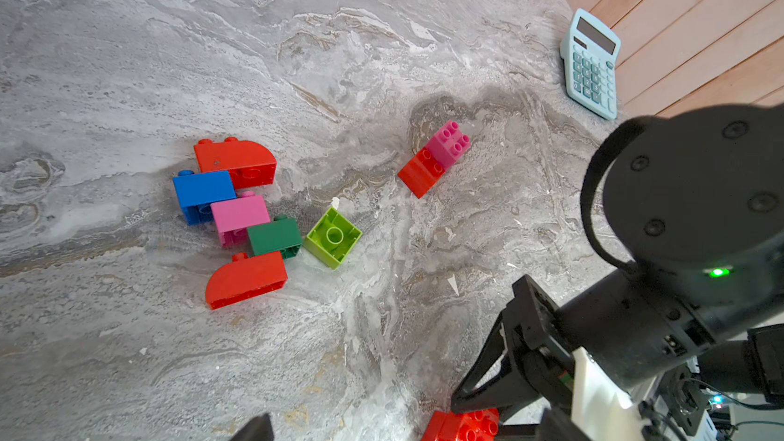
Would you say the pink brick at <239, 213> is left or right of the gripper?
Looks like left.
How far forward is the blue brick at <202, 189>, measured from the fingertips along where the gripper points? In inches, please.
About 5.1 inches.
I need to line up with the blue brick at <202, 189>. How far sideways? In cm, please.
12.9 centimetres left, more or less.
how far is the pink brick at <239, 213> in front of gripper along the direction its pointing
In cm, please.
That'd be 12.9 centimetres.
